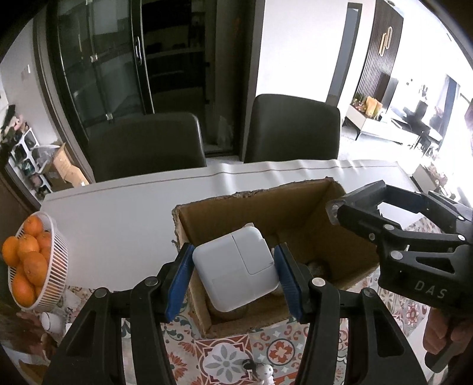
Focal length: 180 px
| lens-to-white charger distance | 0.092m |
| the white charger grip opening | 0.041m |
